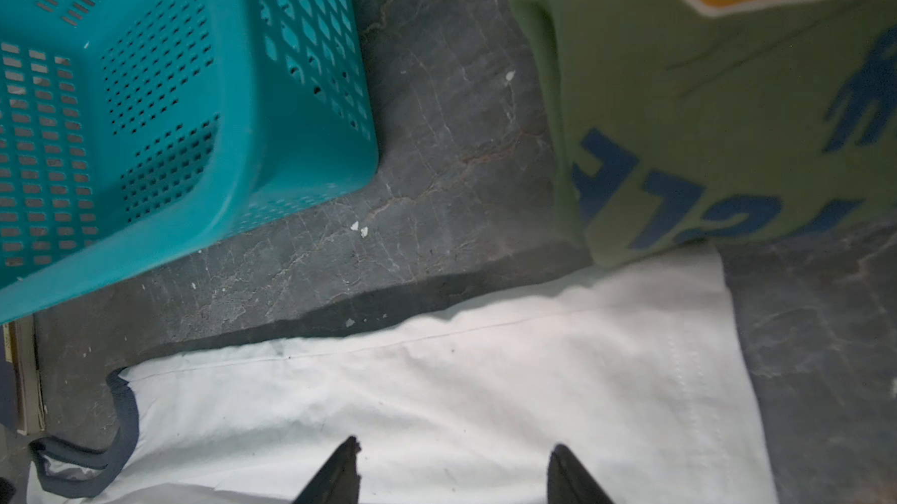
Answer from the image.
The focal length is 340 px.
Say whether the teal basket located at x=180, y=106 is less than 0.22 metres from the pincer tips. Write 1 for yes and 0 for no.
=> 0
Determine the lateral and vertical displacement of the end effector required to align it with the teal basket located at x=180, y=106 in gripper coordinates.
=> left 0.201 metres, up 0.075 metres
